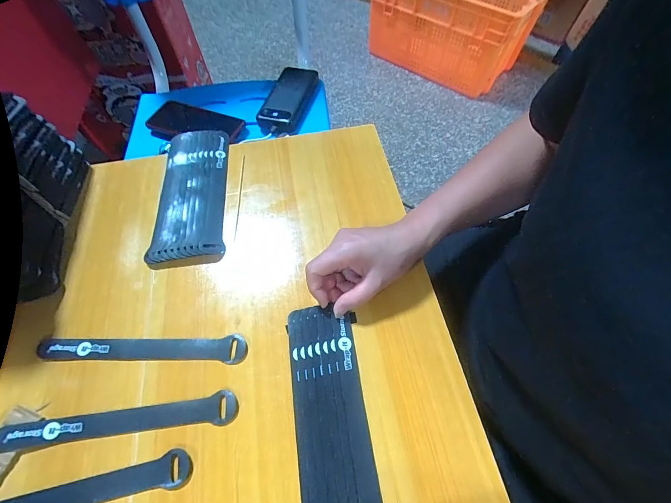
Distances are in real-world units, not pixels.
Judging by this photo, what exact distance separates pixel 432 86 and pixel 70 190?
1676 mm

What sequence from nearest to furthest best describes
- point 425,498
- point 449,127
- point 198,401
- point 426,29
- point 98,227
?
point 425,498
point 198,401
point 98,227
point 449,127
point 426,29

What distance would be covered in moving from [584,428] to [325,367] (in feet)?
0.634

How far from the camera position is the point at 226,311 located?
336mm

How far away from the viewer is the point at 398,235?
0.307 meters

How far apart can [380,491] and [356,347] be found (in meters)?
0.115

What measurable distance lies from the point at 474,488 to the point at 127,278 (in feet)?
1.329

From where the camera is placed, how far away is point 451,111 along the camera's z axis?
4.747 ft

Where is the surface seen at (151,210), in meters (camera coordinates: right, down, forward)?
(-0.240, -0.053, 0.415)

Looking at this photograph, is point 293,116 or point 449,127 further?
point 449,127

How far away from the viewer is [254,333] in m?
0.323

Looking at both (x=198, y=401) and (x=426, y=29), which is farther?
(x=426, y=29)

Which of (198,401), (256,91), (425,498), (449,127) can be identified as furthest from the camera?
(449,127)

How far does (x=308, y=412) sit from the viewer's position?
0.283m

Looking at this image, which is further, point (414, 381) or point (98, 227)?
point (98, 227)

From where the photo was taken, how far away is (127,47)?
1.133 meters

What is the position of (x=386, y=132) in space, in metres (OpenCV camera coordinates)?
(0.207, -0.486, 1.291)

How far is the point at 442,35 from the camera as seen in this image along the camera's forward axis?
5.546ft

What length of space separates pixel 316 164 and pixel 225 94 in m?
0.446

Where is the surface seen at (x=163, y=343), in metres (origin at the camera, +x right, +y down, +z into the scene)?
(-0.175, 0.094, 0.323)

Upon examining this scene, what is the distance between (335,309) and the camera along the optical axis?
31.3 centimetres

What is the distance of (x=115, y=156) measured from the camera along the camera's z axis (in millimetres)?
1422

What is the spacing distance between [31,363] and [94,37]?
129.6cm
